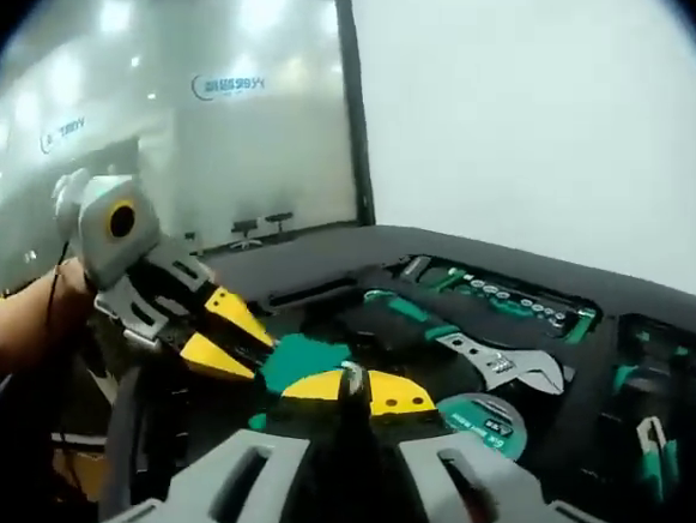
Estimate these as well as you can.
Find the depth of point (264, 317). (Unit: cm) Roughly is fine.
23
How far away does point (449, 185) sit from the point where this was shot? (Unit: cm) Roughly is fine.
59
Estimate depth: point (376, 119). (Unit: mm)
756
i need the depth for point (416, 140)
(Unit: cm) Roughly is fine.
64
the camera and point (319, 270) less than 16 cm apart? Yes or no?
no
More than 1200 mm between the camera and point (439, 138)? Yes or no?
no
